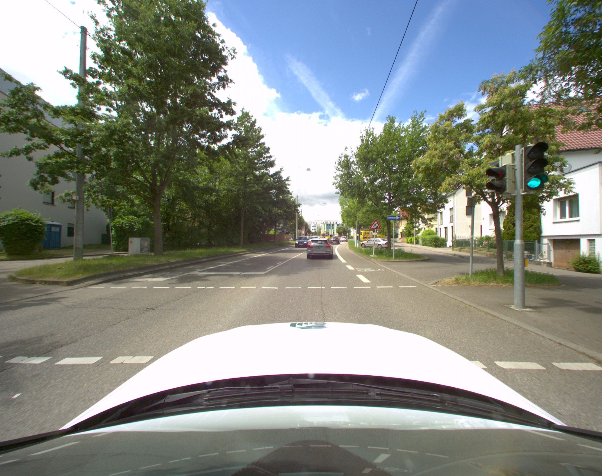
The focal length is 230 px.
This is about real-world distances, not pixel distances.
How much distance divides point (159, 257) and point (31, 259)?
322 inches

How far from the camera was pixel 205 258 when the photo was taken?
14844 millimetres

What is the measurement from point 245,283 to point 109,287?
4.29 meters

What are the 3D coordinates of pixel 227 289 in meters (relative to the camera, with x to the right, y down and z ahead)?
(-2.34, 1.56, 6.73)

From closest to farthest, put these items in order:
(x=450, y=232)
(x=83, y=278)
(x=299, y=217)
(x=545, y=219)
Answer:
(x=83, y=278), (x=545, y=219), (x=450, y=232), (x=299, y=217)

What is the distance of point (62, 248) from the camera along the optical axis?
741 inches

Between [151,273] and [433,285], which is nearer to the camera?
[433,285]

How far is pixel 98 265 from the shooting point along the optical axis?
9650mm

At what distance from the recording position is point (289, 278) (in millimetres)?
8495

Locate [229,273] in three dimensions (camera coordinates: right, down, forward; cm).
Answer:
(-325, 157, 962)

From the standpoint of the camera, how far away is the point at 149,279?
855 centimetres

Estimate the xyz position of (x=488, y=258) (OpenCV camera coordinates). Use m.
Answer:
(14.29, 1.65, 17.55)

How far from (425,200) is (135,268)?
1744 centimetres

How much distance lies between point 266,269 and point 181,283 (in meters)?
3.91

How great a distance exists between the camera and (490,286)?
6.62 m

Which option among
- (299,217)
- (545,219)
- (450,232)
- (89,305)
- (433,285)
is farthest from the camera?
(299,217)

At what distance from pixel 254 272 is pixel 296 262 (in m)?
3.86

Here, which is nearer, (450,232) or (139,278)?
(139,278)

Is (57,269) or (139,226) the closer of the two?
(57,269)

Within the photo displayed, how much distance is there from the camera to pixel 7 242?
13.2 meters

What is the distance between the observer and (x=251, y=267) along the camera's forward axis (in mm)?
11784

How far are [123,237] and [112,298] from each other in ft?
51.0

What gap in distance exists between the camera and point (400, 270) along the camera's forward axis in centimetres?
976
